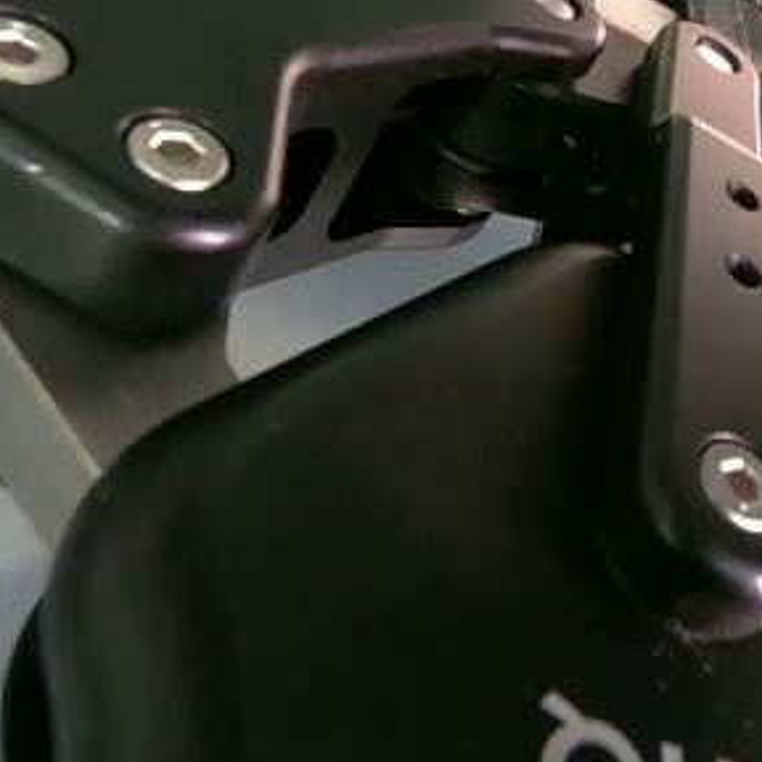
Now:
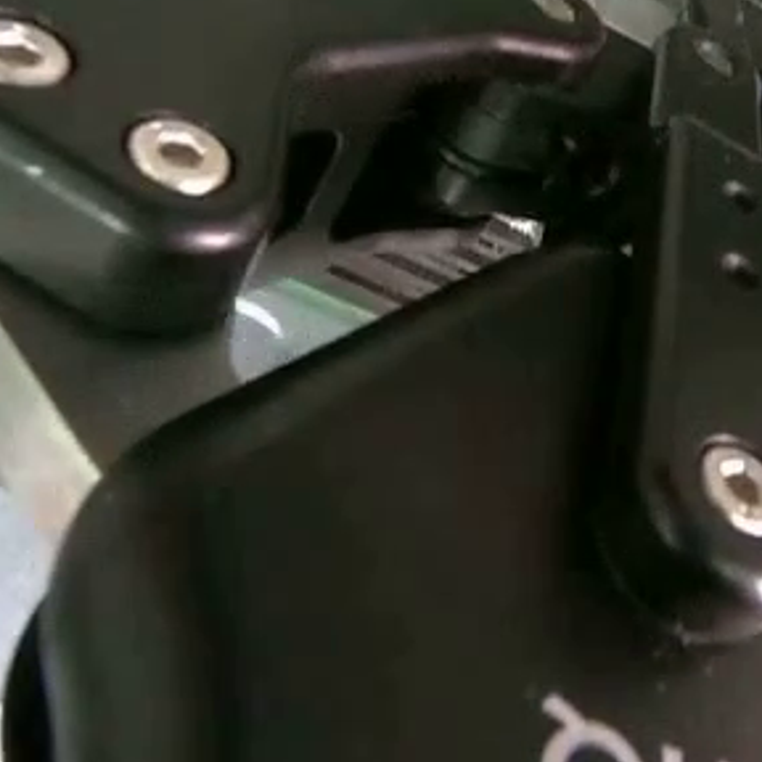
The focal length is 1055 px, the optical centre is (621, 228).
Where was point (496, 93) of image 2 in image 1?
moved
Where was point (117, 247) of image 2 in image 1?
on the gripper
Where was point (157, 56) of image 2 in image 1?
on the gripper
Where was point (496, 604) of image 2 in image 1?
on the gripper
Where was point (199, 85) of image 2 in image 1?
on the gripper
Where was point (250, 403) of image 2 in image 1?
on the gripper
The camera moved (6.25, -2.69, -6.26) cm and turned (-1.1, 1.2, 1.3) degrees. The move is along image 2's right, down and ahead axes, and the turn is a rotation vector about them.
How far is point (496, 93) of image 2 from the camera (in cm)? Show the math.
Match in image 1: it moved, so can't triangulate
Depth ≈ 11.4 cm
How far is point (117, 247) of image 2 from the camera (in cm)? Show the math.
Match in image 1: it moves with the camera, so can't triangulate
Depth ≈ 7.0 cm
